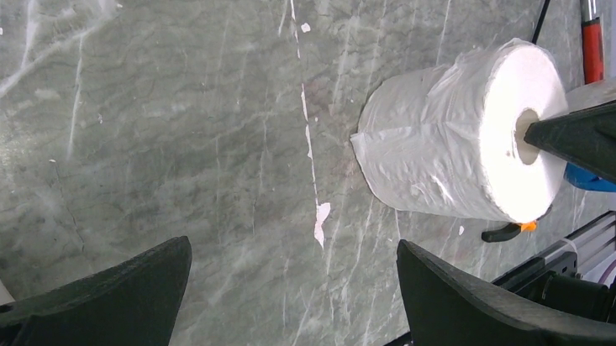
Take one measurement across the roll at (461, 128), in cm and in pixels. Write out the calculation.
True span ≈ 10.0 cm
Edges: (441, 67), (492, 220)
Span in the image = √((492 - 441)² + (220 - 67)²) = 161 px
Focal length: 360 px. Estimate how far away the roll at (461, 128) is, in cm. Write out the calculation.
Distance from the camera = focal length · true span / span in the image = 360 · 10.0 / 161 = 22.4 cm
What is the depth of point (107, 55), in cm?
17.9
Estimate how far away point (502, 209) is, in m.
0.211
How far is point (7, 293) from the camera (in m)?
0.163
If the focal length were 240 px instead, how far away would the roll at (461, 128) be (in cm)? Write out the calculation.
Distance from the camera = focal length · true span / span in the image = 240 · 10.0 / 161 = 14.9 cm
